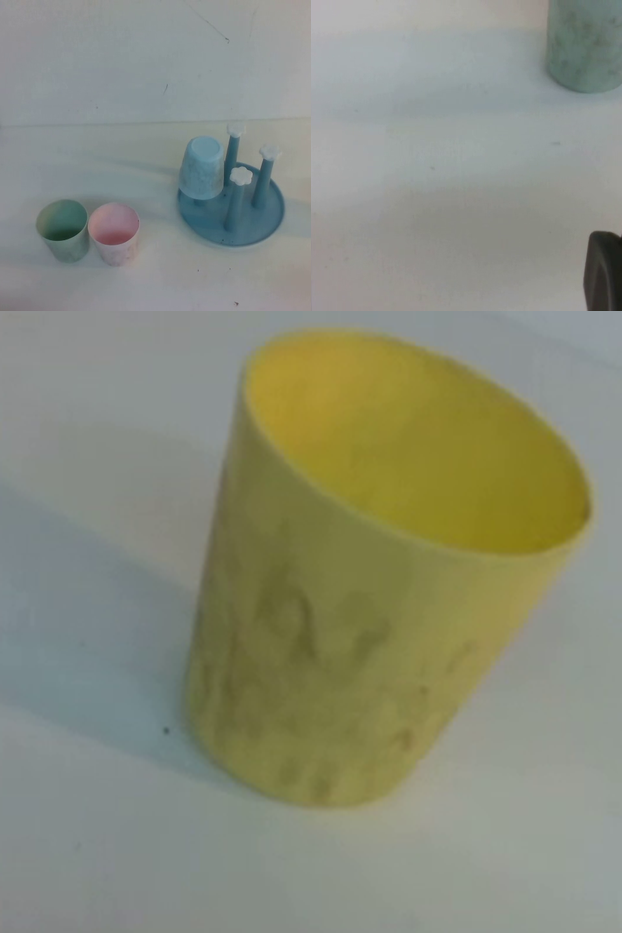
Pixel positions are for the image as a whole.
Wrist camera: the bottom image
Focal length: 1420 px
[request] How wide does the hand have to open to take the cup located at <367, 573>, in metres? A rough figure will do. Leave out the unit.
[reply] 0.07
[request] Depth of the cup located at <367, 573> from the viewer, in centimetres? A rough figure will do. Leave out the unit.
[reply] 27
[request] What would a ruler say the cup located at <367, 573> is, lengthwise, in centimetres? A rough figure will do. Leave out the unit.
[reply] 10
